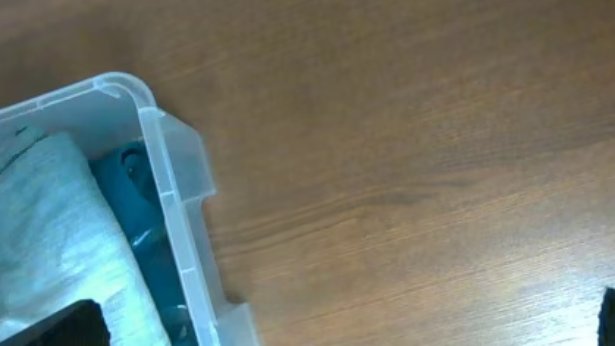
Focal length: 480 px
Pixel column 197, row 129 appears at a camera distance of 45.0 centimeters.
Comparing pixel column 9, row 317 and pixel column 332, row 32, the smaller distance from the camera belongs to pixel column 9, row 317.
Comparing pixel column 56, row 74 with pixel column 554, row 5, the nearer to the camera is pixel column 554, row 5.
Pixel column 426, row 116 and pixel column 554, row 5 sit about 15.2 centimeters from each other.
The real-world distance between pixel column 332, row 32 and pixel column 197, row 129 is approximately 15.4 centimeters.
Straight-line distance, pixel column 351, row 235 to pixel column 56, row 74: 32.5 centimeters.
